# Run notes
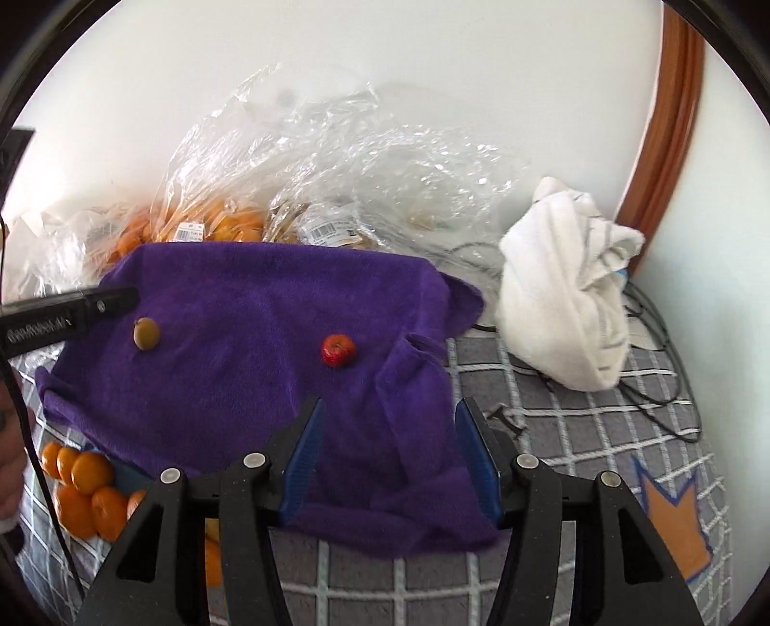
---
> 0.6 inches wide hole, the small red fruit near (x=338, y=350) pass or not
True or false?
False
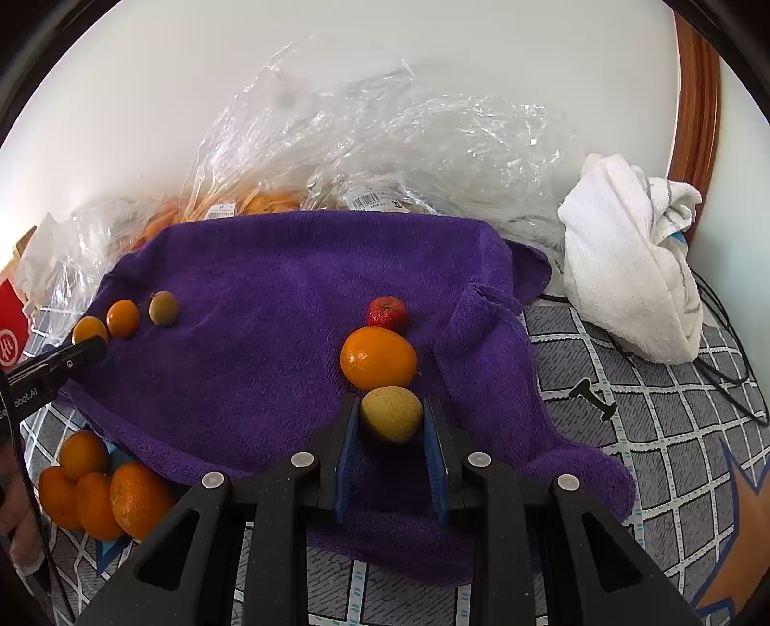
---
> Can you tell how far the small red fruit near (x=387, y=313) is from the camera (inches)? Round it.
6
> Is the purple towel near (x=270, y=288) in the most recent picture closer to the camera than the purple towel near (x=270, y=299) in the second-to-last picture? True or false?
True
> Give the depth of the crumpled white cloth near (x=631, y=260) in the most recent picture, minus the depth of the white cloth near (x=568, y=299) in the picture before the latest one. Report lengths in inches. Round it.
-2
